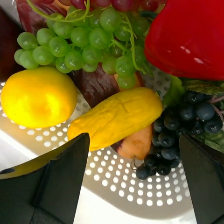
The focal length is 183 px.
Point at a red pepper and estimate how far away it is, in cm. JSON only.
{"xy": [208, 37], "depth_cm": 12.9}
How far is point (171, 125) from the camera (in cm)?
19.2
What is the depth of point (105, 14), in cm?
15.3
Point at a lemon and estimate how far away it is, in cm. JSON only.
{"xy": [38, 95], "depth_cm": 18.2}
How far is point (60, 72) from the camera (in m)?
0.199
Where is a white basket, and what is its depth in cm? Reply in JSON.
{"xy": [125, 182], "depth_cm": 23.0}
